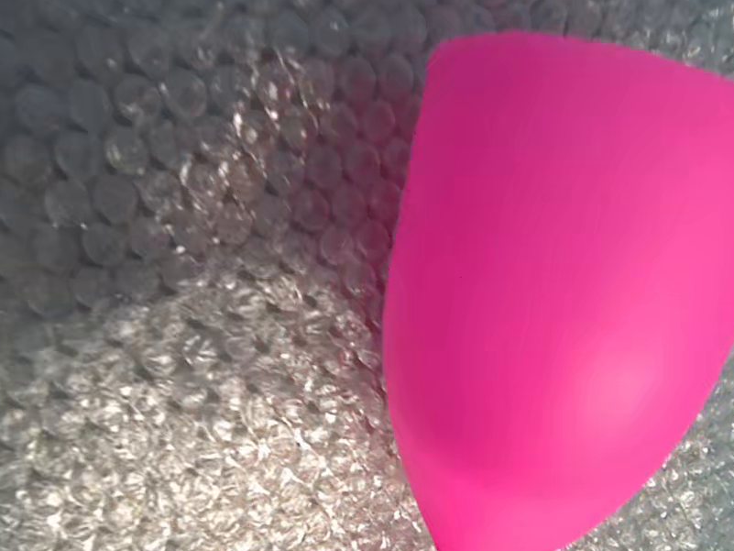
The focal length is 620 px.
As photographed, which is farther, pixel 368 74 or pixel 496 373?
pixel 368 74

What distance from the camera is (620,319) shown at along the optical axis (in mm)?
108

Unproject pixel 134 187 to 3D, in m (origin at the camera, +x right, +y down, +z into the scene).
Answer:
(-0.054, -0.018, 0.154)

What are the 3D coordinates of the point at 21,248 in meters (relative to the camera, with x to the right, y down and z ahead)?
(-0.079, -0.005, 0.152)

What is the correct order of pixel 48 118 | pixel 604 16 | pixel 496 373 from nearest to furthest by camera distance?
pixel 496 373, pixel 48 118, pixel 604 16

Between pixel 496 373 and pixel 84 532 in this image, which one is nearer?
pixel 496 373

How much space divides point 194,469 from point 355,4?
121mm

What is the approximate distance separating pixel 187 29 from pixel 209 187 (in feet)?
0.108

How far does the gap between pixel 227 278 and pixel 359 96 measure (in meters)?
0.055

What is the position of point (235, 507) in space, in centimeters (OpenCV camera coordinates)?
(-3.8, 6.3, 17.5)

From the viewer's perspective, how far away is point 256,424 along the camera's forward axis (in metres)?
0.172

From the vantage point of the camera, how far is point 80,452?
16.2 cm

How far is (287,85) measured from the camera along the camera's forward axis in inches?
6.19

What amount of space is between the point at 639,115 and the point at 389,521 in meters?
0.136

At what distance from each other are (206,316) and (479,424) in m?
0.080

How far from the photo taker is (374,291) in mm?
173

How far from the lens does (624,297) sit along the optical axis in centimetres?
10.8

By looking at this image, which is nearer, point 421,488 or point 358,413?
point 421,488

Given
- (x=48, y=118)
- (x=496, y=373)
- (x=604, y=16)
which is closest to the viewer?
(x=496, y=373)

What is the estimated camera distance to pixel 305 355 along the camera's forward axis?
0.564 feet

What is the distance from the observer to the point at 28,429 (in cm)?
15.9

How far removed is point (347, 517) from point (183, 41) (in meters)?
0.129

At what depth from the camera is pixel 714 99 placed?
0.337 ft
